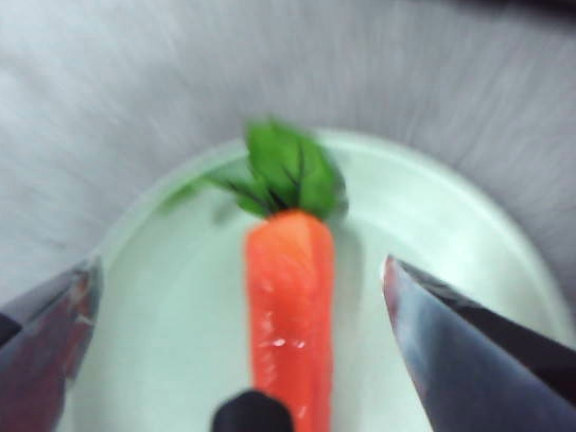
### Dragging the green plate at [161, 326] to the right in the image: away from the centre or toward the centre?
toward the centre

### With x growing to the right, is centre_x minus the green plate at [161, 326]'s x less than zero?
no

